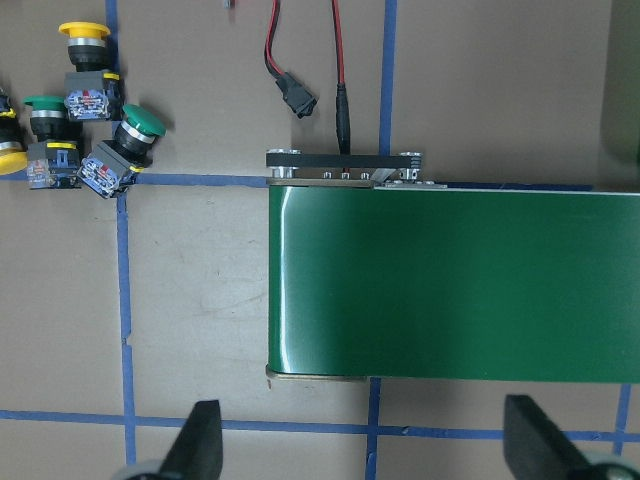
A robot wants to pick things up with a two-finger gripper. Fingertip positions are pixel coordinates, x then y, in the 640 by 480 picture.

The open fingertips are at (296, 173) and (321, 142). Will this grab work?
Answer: No

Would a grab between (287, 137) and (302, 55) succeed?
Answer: Yes

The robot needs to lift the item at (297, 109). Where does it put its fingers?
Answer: [[278, 115], [309, 76]]

